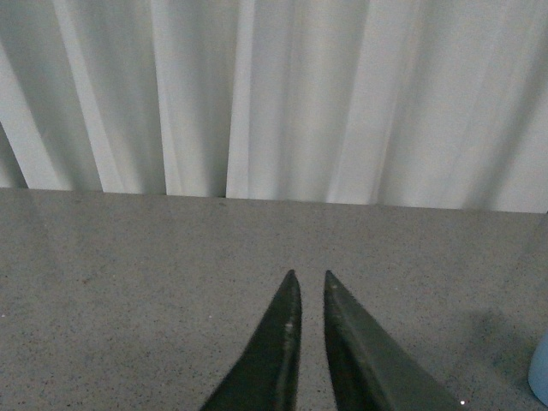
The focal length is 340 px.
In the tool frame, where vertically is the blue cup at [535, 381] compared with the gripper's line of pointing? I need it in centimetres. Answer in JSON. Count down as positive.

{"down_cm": 26.3}

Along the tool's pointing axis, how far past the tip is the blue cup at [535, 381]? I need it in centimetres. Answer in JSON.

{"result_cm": 14.0}

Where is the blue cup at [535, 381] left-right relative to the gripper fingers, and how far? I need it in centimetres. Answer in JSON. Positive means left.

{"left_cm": -26.5}

